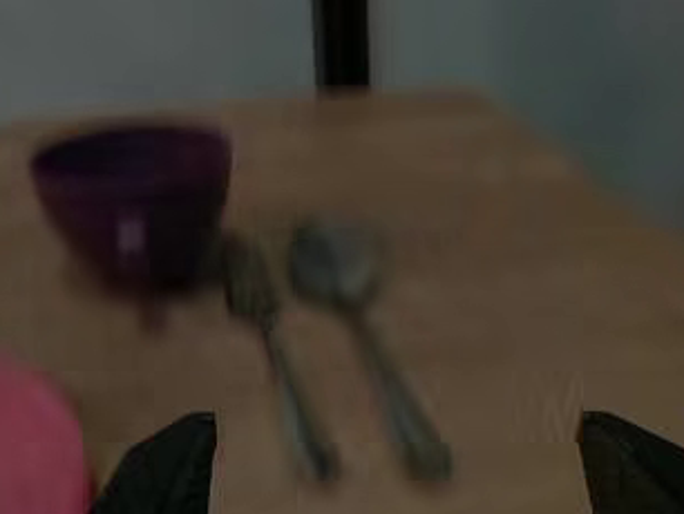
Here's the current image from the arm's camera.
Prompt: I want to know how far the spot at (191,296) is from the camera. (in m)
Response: approximately 0.413 m

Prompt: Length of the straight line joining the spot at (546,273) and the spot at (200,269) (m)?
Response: approximately 0.158 m

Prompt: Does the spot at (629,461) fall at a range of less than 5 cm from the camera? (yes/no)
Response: no

